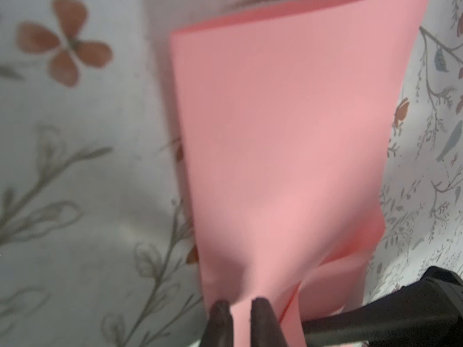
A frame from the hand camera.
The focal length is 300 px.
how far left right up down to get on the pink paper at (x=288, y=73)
Shift it 12mm to the right and 69mm up.
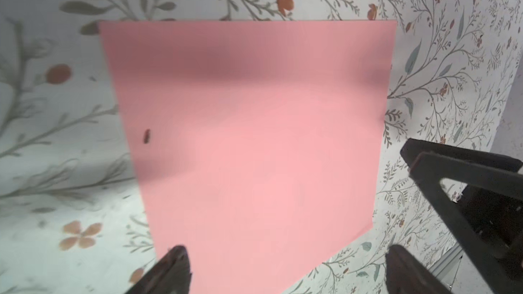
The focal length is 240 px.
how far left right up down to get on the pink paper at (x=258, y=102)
Shift it 17mm to the left and 35mm up.
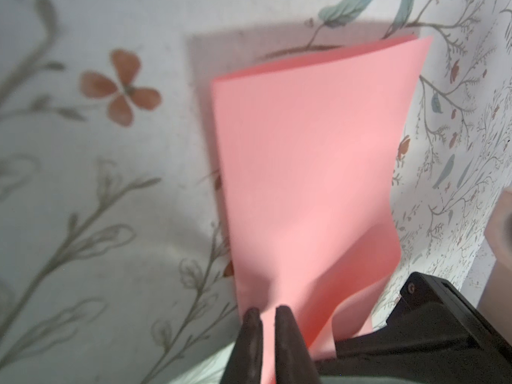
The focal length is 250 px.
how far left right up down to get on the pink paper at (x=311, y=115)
Shift it 13mm to the right and 69mm up.
